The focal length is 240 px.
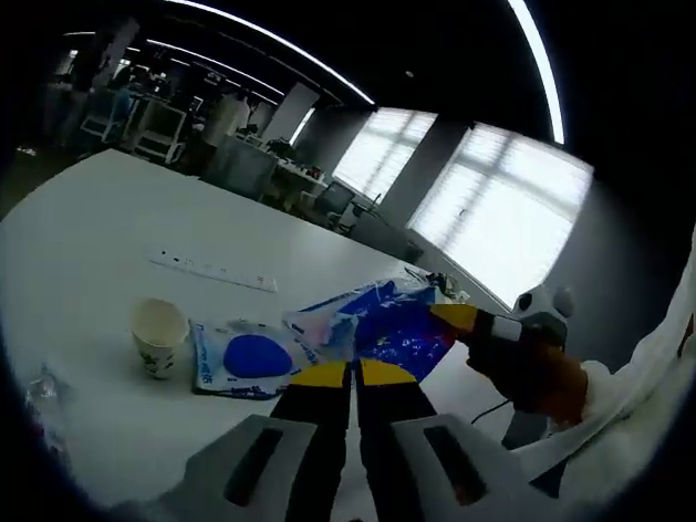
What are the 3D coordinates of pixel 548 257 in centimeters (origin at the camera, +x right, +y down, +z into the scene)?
(185.2, -2.6, 157.0)

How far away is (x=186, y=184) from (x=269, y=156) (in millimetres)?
893

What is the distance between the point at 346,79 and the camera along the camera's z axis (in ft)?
10.513

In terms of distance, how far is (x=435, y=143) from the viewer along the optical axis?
9.086 feet

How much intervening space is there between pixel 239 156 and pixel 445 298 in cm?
168.2

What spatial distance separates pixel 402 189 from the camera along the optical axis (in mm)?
3016

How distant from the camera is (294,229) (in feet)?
3.039

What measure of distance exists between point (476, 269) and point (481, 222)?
50.9 cm

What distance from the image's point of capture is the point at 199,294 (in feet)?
1.140

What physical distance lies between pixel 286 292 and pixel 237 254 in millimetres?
155

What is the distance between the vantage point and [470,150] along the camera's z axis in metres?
2.391

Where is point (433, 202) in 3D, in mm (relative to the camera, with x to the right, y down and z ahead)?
(1044, -712, 2673)

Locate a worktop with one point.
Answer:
[92,238]

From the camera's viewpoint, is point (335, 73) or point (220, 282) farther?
point (335, 73)

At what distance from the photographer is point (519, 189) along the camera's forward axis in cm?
189.0

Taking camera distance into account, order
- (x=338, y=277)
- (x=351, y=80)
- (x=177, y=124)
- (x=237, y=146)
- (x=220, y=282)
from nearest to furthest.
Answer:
(x=220, y=282) → (x=338, y=277) → (x=237, y=146) → (x=177, y=124) → (x=351, y=80)

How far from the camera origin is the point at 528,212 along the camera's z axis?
1789 millimetres

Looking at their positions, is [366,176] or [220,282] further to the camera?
[366,176]
